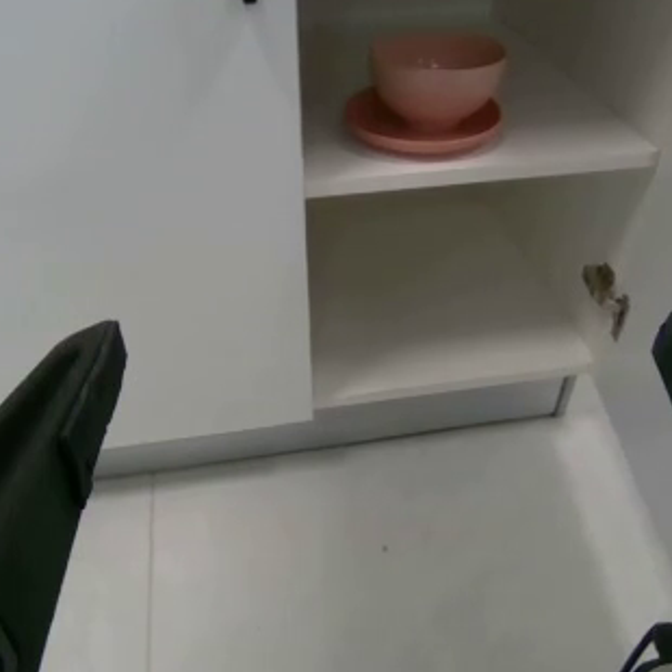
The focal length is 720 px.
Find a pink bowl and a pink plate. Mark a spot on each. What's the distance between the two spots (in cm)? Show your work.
Pink bowl: pixel (436, 72), depth: about 67.5 cm
Pink plate: pixel (378, 126), depth: about 71.7 cm
Difference in the image plane: about 6.5 cm
Depth difference = 71.7 - 67.5 = 4.2 cm
Straight-line distance = sqrt(difference in the image plane^2 + depth difference^2) = sqrt(6.5^2 + 4.2^2) = 7.7 cm
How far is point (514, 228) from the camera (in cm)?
102.0
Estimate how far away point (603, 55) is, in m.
0.78
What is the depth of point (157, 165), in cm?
60.1
